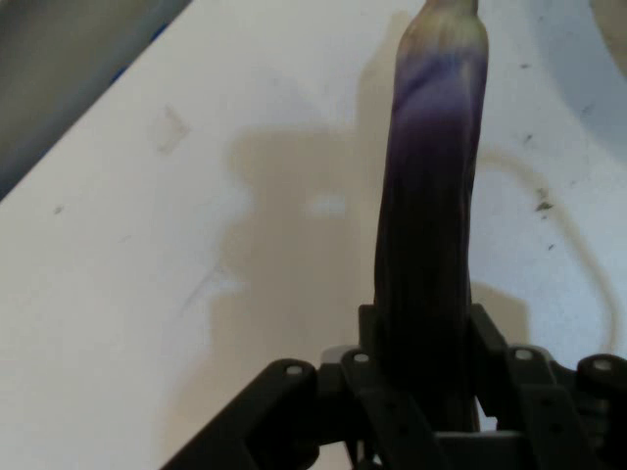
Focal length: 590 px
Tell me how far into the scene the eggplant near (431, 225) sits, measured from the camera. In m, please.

0.159

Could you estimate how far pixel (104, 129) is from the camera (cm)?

30.2

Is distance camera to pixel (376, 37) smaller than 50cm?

yep

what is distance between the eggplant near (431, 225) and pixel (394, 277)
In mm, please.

18

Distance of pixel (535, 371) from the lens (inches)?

5.0

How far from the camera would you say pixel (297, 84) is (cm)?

28.4

